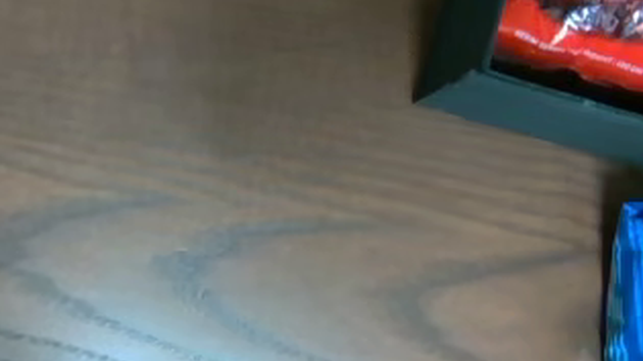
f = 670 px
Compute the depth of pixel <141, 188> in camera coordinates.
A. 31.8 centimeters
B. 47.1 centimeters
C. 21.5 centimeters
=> A
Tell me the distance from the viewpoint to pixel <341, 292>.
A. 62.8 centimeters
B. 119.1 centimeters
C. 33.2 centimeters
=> C
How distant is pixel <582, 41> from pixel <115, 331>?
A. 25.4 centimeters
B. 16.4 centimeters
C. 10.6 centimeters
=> A
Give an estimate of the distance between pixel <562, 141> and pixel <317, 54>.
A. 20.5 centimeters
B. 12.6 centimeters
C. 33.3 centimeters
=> B
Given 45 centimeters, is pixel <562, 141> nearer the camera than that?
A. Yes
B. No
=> A
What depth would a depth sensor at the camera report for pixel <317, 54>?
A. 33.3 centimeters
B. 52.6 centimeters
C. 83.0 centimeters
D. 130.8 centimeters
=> A
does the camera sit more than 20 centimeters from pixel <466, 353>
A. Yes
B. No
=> A
